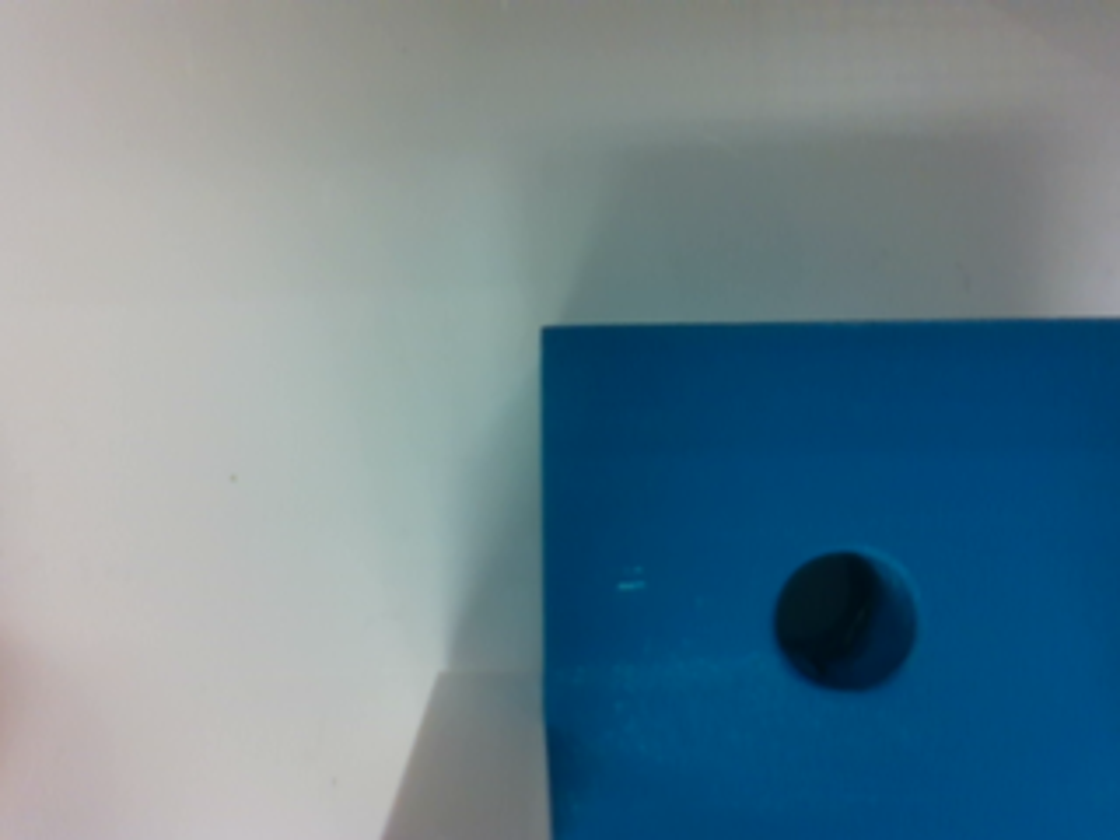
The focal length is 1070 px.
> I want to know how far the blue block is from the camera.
12.3cm
